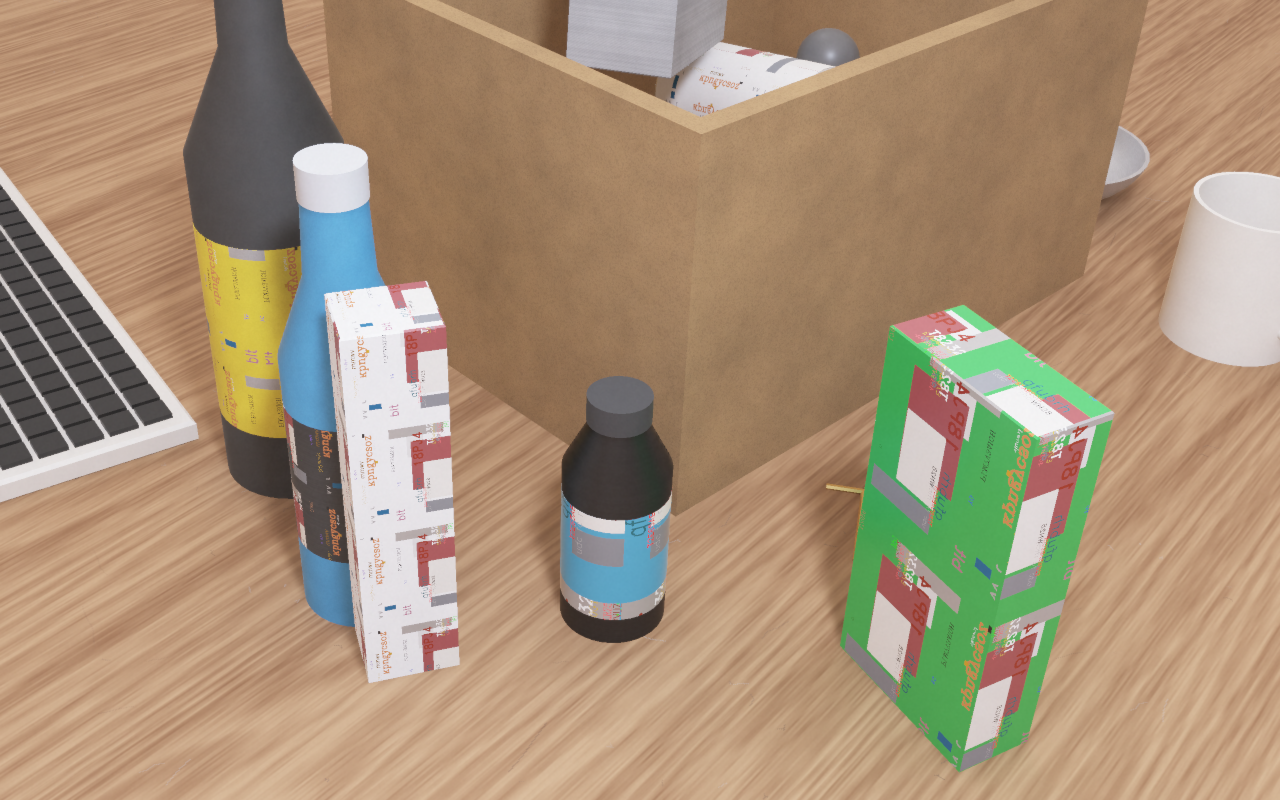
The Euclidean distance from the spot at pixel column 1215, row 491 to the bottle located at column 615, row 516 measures 369 millimeters.
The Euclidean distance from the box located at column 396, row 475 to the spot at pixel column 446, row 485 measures 23 millimeters.
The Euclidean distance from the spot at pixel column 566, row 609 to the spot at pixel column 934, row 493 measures 197 millimeters.
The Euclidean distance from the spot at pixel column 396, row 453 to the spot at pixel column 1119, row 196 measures 718 millimeters.
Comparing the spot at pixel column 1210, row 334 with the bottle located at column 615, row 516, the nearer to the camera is the bottle located at column 615, row 516.
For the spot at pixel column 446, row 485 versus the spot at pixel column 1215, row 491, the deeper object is the spot at pixel column 1215, row 491.
